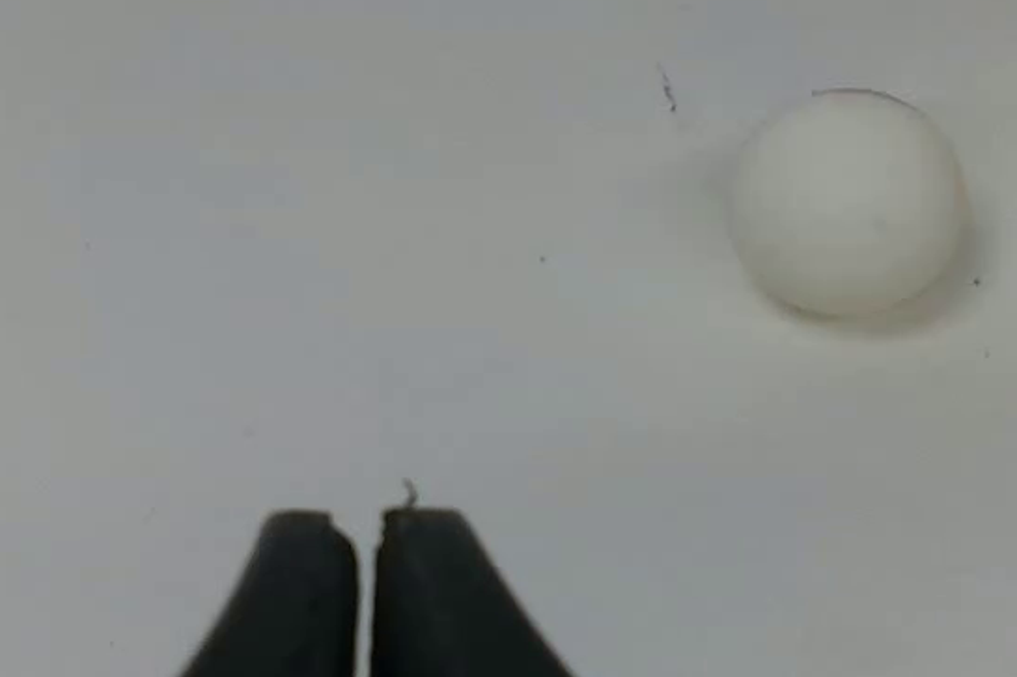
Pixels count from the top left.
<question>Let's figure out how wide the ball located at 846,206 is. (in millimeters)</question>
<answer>40 millimeters</answer>
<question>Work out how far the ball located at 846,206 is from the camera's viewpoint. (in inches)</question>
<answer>11.4 inches</answer>
